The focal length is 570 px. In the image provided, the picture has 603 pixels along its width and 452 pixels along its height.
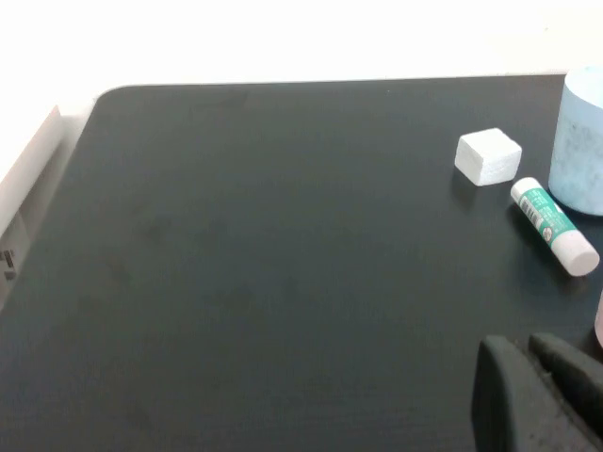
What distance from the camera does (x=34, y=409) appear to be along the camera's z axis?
28.9cm

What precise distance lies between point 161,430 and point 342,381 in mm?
94

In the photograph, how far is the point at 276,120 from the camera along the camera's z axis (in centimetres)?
53.8

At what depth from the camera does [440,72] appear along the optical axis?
0.621 m

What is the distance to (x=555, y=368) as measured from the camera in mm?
100

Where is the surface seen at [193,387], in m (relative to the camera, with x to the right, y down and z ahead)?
(-0.057, 0.081, 0.299)

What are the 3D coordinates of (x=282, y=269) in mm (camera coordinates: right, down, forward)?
(-14, 24, 371)

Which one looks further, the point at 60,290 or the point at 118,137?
the point at 118,137

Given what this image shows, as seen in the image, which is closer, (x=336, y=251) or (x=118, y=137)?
(x=336, y=251)

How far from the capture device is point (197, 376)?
1.000 feet

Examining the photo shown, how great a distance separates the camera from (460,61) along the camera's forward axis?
0.615 metres

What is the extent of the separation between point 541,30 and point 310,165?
1.032 ft

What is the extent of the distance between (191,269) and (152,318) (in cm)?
4.6

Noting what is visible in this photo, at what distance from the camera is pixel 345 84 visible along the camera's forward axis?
1.974 ft

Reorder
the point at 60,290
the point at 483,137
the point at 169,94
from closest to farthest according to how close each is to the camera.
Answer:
the point at 60,290, the point at 483,137, the point at 169,94

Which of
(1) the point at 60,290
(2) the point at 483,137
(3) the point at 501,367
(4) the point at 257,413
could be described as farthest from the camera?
(2) the point at 483,137

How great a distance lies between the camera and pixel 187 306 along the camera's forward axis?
1.132ft

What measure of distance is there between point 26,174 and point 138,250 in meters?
0.188

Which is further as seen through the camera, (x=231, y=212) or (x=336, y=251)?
(x=231, y=212)

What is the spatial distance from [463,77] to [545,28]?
0.095 meters

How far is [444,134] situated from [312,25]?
17.8 centimetres

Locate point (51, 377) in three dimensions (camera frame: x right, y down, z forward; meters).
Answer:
(-0.133, 0.077, 0.305)

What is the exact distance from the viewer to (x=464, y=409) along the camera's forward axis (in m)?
0.289
